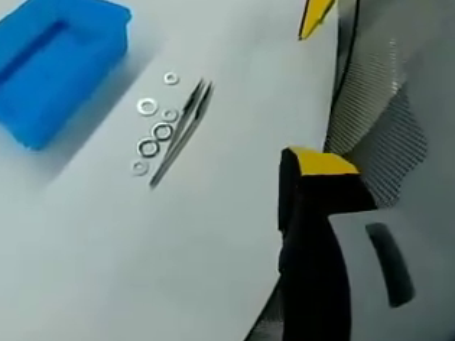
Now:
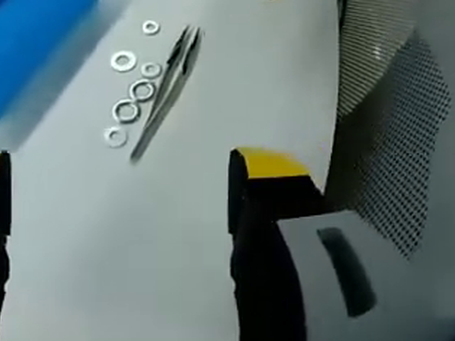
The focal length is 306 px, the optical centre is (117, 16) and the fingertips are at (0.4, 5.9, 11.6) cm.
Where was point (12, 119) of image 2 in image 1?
[54, 149]
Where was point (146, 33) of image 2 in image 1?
[167, 83]
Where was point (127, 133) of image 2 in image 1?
[148, 165]
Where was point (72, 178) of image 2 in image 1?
[103, 198]
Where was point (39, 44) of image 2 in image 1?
[79, 90]
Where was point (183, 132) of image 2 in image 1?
[196, 166]
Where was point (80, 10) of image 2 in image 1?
[111, 61]
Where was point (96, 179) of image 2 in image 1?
[121, 200]
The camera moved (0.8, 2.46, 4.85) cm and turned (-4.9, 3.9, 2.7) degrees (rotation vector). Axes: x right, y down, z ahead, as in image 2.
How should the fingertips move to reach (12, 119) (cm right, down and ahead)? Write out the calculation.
Match in image 1: (54, 149)
Lens distortion: too large to triangulate
Depth: about 20.4 cm
Right of the camera: about -7.6 cm
Down from the camera: about 7.5 cm
Offset = (right, down, depth) - fingertips = (-7.6, 7.5, 20.4) - (0.4, 5.9, 11.6) = (-8.0, 1.6, 8.8) cm
Between the fingers? no
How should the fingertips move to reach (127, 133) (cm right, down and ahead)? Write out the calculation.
Match in image 1: (148, 165)
Lens distortion: too large to triangulate
Depth: about 19.2 cm
Right of the camera: about 0.7 cm
Down from the camera: about 7.8 cm
Offset = (right, down, depth) - fingertips = (0.7, 7.8, 19.2) - (0.4, 5.9, 11.6) = (0.3, 1.9, 7.6) cm
Between the fingers? no
